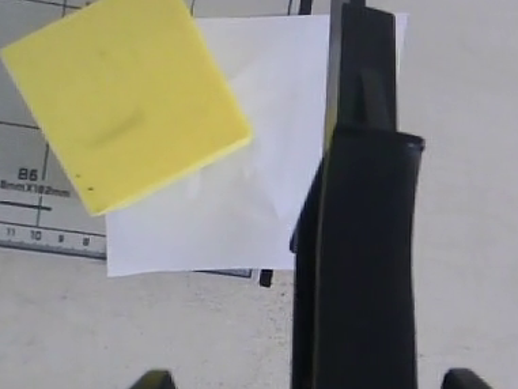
Relative to the white paper seen at column 249, row 200, the yellow cube seen at column 127, row 91 is on the left in the image.
The depth of the cutter blade relative to the white paper seen at column 249, row 200, from the camera's perspective: closer.
toward the cutter blade, the camera-relative depth direction for the yellow cube seen at column 127, row 91: closer
In image terms, the vertical direction the white paper seen at column 249, row 200 must move to reach the cutter blade is down.
If the robot picked up the yellow cube seen at column 127, row 91, it would carry it to the cutter blade by moving it to the right in the frame.
Toward the yellow cube seen at column 127, row 91, the cutter blade must move in the image in this vertical direction: up.
